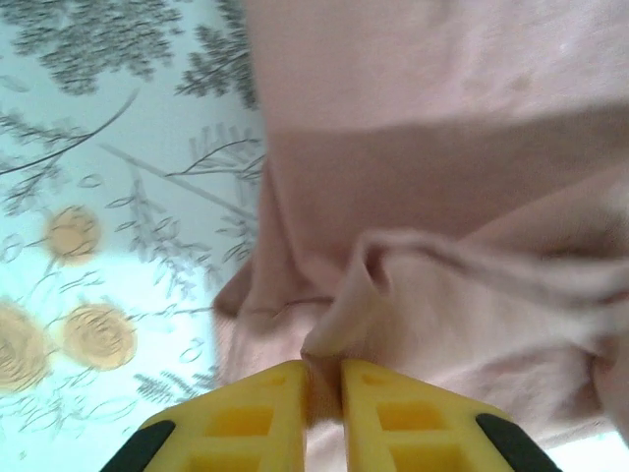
the pink cloth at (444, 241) lateral side relative to the gripper: Right.
the pink cloth z distance from camera: 11.3 cm.
